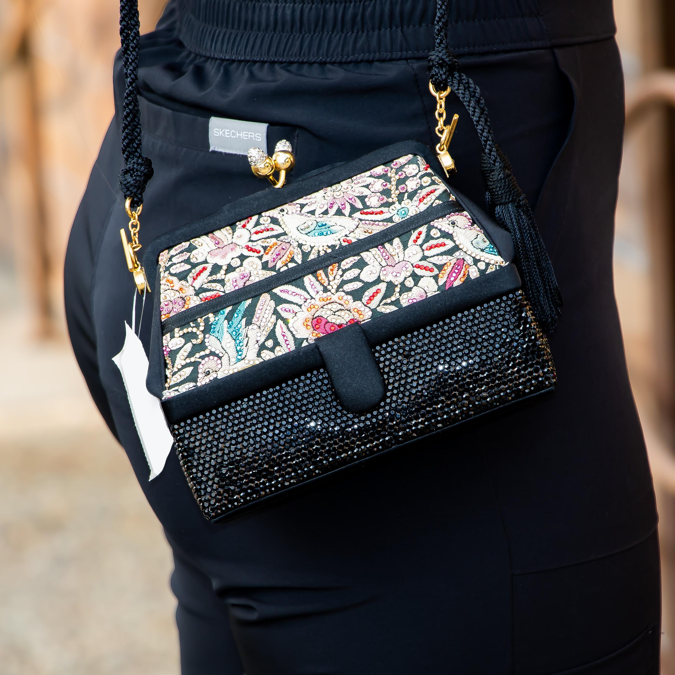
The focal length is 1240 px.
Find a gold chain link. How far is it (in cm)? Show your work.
Position in the image: (443, 129)
Endpoints: (430, 82), (448, 175)
Size in pixels = sqrt((448 - 430)^2 + (175 - 82)^2) = 95 px
Actual size: about 4.6 cm
Depth = focal length * actual size / size in pixels = 1240 * 4.6 / 95 = 60.0 cm
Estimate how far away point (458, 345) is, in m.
0.563
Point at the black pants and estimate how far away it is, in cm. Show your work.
Position in the image: (486, 487)
Endpoints: (301, 67), (490, 671)
Size in pixels = sqrt((490 - 301)^2 + (671 - 67)^2) = 633 px
Actual size: about 31.9 cm
Depth = focal length * actual size / size in pixels = 1240 * 31.9 / 633 = 62.5 cm
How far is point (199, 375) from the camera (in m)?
0.566
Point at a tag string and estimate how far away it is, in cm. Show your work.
Position in the image: (134, 313)
Endpoints: (138, 338), (144, 289)
Size in pixels = sqrt((144 - 138)^2 + (338 - 289)^2) = 49 px
Actual size: about 2.6 cm
Depth = focal length * actual size / size in pixels = 1240 * 2.6 / 49 = 65.8 cm
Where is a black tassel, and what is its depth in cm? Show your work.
Position in the image: (523, 239)
Endpoints: (495, 144), (555, 325)
Size in pixels = sqrt((555 - 495)^2 + (325 - 144)^2) = 191 px
Actual size: about 9.2 cm
Depth = focal length * actual size / size in pixels = 1240 * 9.2 / 191 = 59.7 cm
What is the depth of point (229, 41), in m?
0.628
